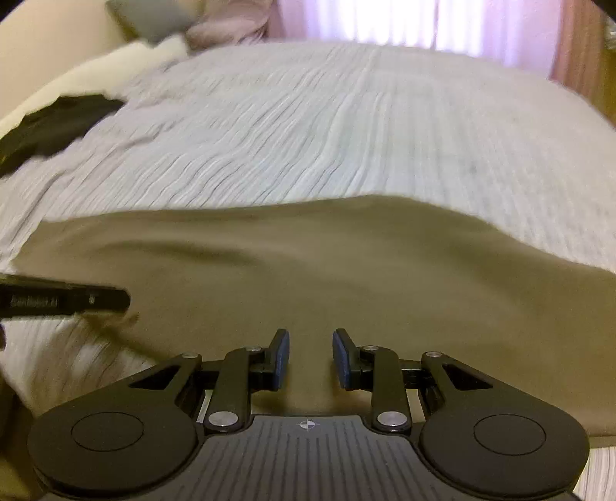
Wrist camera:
Q: How much more depth does the spot at 374,61 have than the spot at 377,133?
A. 105.4 cm
B. 69.1 cm
C. 29.6 cm
D. 45.3 cm
A: C
Q: What depth does the camera see the spot at 414,326 at?
A. 17.4 cm
B. 12.1 cm
A: A
Q: What's the as-the-crow-flies distance from the spot at 143,105 to the spot at 275,411?
A. 77.6 cm
B. 147.0 cm
A: A
Q: how far the spot at 374,61 from the spot at 377,133
A. 115.7 cm
B. 35.3 cm
C. 52.5 cm
D. 77.9 cm
A: C
Q: So which is further, the spot at 143,105 or the spot at 113,357?
A. the spot at 113,357
B. the spot at 143,105
A: B
Q: Which is closer: the spot at 377,327, the spot at 275,411?
A. the spot at 275,411
B. the spot at 377,327
A: A
